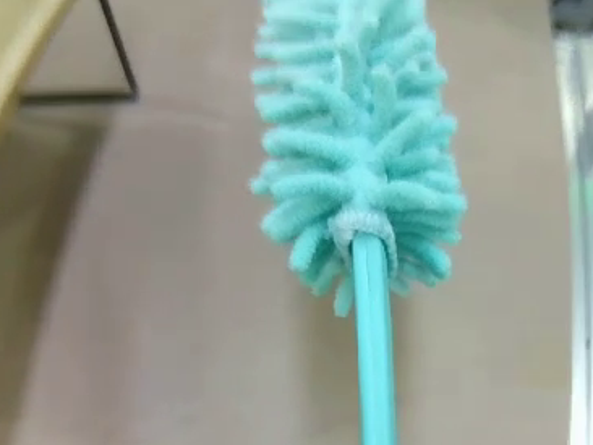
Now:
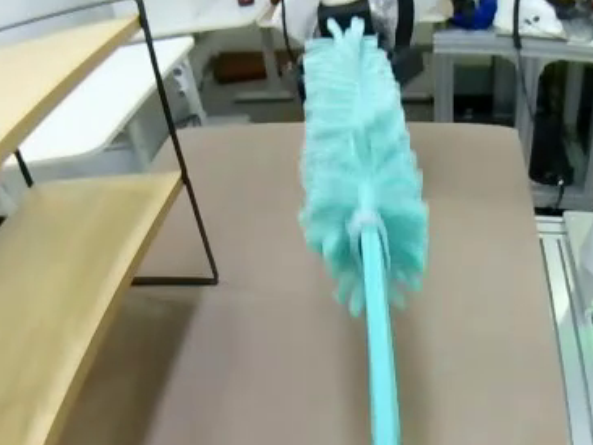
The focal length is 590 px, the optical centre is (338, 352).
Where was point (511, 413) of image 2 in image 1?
[509, 312]
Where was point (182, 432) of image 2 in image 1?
[86, 312]
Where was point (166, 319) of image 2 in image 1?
[65, 149]
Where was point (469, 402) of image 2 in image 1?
[458, 290]
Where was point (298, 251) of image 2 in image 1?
[249, 60]
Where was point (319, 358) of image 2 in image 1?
[267, 212]
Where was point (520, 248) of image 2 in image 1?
[536, 85]
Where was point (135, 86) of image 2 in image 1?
out of view
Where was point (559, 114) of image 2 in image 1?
out of view
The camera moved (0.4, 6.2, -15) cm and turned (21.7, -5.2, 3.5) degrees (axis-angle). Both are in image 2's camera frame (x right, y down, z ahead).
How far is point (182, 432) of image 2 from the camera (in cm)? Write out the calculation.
Same point in image 1: (86, 312)
Lens distortion: too large to triangulate
Depth ≈ 57.0 cm
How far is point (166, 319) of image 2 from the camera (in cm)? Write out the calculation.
Same point in image 1: (65, 149)
Lens distortion: too large to triangulate
Depth ≈ 67.4 cm
